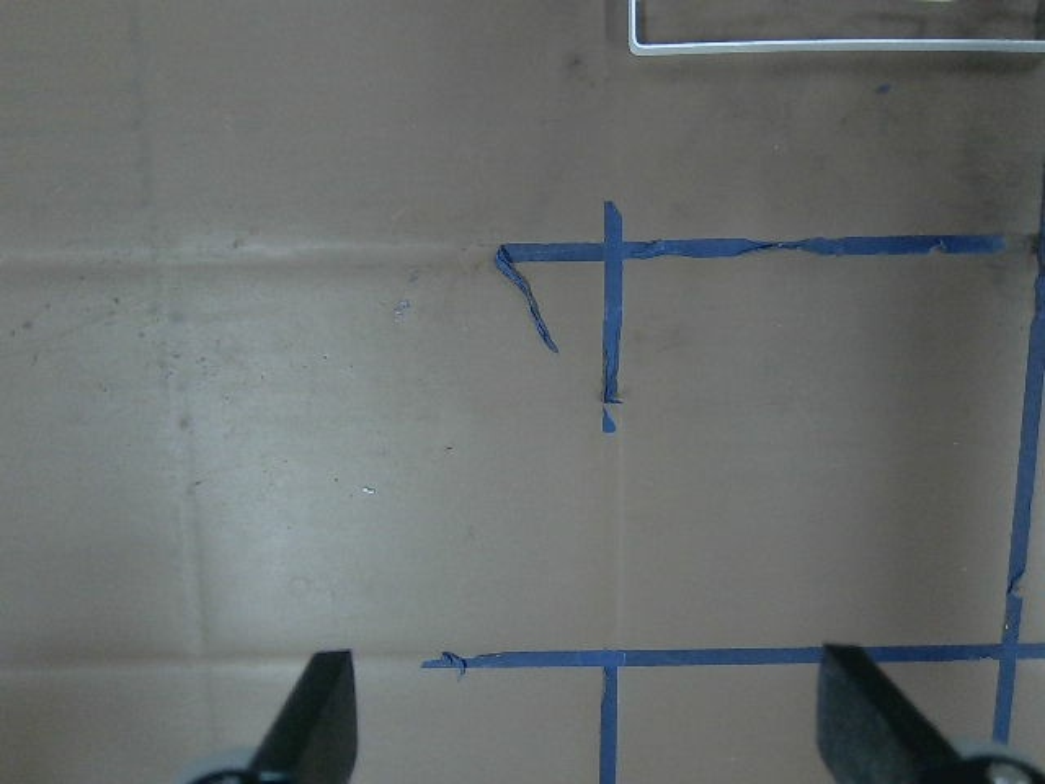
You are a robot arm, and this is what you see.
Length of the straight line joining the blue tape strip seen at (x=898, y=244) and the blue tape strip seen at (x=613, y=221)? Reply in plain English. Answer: Measured in 3D, the distance from the blue tape strip seen at (x=898, y=244) to the blue tape strip seen at (x=613, y=221) is 15.9 cm.
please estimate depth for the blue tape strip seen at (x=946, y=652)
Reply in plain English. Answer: The distance between the lens and the blue tape strip seen at (x=946, y=652) is 45.6 cm.
